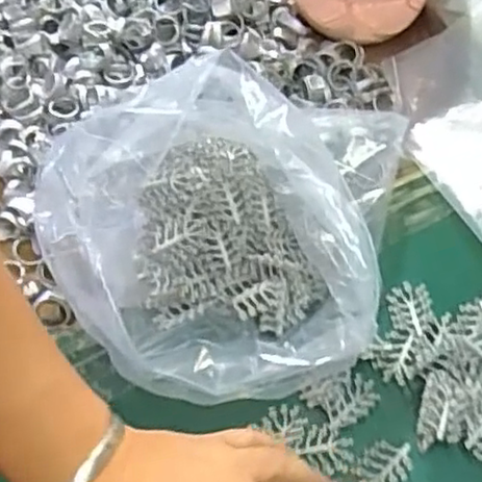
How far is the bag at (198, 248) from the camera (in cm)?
41.4
